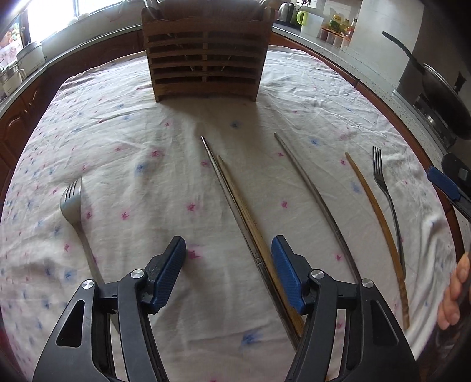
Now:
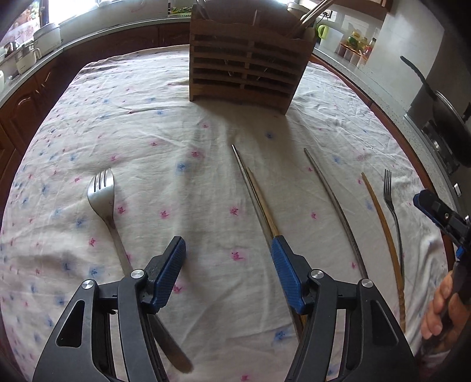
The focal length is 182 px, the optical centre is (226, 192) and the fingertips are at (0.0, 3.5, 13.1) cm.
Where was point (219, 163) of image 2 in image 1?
[179, 159]
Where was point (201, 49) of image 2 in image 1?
[157, 49]
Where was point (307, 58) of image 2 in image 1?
[266, 38]
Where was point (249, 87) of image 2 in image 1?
[211, 79]
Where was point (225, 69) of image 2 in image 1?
[184, 64]
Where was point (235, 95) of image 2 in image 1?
[199, 89]
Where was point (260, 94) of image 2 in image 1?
[225, 84]
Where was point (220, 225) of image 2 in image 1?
[176, 223]
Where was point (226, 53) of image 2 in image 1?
[182, 48]
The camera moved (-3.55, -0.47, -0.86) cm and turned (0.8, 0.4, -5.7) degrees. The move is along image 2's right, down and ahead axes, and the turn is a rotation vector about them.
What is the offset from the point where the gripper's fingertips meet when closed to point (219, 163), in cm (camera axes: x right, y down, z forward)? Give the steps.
Same point in image 1: (179, 159)
Lens distortion: small
With the camera's turn undone = (179, 159) rotated by (-0.8, -0.4, 5.7) degrees = (181, 157)
Disparity in x = 181 - 219 = -38 px
Pixels from centre = 181 - 226 = -45 px
Depth = (focal length * move right - pixels from centre * move ahead) / disparity = (182 * (-3.55) - (-45) * (-0.86)) / (-38) = (-646.1 - 38.7) / (-38) = -684.8 / (-38) = 18.0 cm
Right of the camera = (x - centre x) * depth / focal length = (219 - 226) * 18.0 / 182 = -0.7 cm
Down from the camera = (y - centre y) * depth / focal length = (163 - 192) * 18.0 / 182 = -2.9 cm
Offset = (right, down, depth) - fingertips = (-0.7, -2.9, 18.0) - (0.0, 3.5, 13.1) = (-0.7, -6.4, 4.9) cm
Between the fingers? no
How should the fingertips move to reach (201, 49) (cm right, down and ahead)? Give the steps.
Same point in image 1: (157, 49)
Lens distortion: too large to triangulate
Depth by eye ~ 16.1 cm
Right of the camera ~ -2.9 cm
Down from the camera ~ -16.7 cm
Offset = (right, down, depth) - fingertips = (-2.9, -16.7, 16.1) - (0.0, 3.5, 13.1) = (-2.9, -20.2, 3.0) cm
Between the fingers? no
